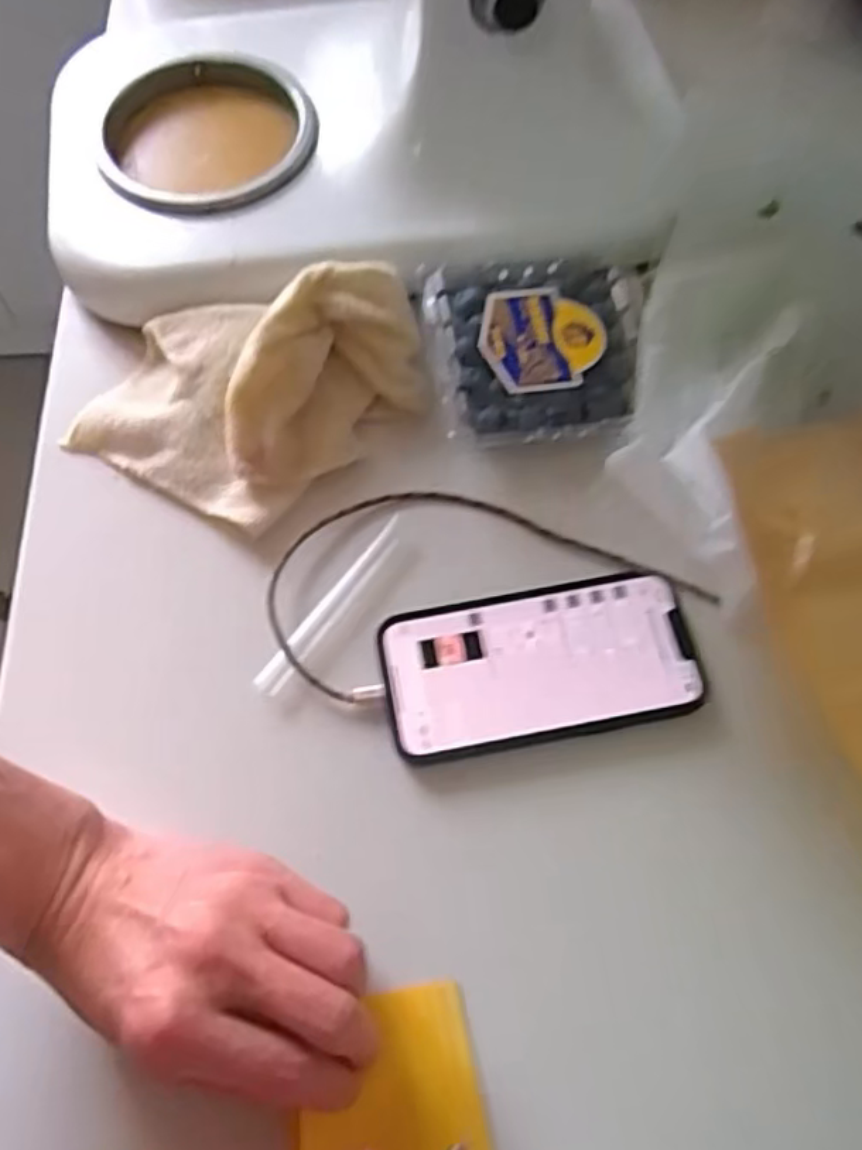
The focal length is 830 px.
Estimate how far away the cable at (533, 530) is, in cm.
41.8
